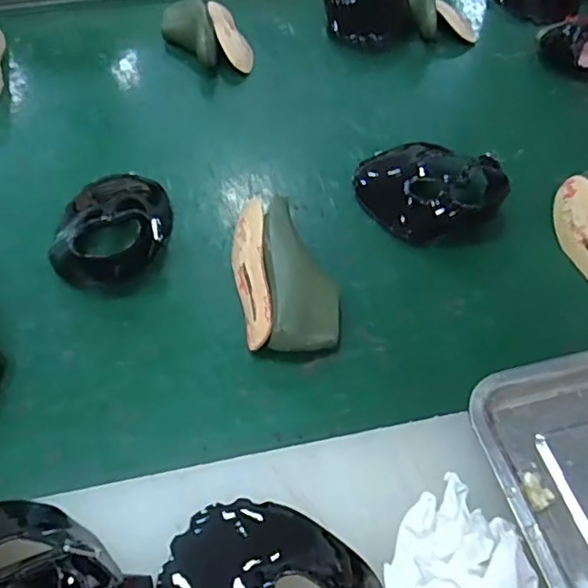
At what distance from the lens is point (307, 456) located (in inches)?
19.42

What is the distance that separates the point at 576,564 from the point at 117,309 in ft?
1.57

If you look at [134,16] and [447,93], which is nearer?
[447,93]

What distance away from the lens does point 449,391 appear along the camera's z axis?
23.14 inches

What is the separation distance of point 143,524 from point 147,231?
30.3 centimetres

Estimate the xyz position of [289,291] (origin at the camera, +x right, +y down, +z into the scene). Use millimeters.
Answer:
(-4, -3, 595)

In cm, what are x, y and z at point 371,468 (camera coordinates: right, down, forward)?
(6.2, 14.0, 48.8)

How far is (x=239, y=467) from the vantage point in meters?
0.49

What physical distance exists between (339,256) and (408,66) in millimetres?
405

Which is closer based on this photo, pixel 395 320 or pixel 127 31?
pixel 395 320

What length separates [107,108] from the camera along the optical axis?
866 millimetres

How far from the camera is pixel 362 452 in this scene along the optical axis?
1.632 feet

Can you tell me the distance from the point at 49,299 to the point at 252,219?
0.23 metres

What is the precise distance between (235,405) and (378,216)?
11.11 inches

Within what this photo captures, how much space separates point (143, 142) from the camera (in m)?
0.81

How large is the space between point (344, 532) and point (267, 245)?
0.937ft

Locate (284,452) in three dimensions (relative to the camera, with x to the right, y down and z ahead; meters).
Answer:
(-0.008, 0.130, 0.498)

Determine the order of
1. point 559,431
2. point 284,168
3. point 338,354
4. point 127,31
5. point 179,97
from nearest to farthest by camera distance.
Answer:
1. point 559,431
2. point 338,354
3. point 284,168
4. point 179,97
5. point 127,31

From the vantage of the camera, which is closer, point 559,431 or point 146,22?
point 559,431

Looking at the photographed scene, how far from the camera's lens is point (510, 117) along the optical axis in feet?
2.67

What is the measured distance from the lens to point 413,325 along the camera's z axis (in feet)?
2.06

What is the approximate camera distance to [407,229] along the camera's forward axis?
2.218 ft

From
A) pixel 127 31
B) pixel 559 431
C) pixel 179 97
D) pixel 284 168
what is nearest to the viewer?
pixel 559 431
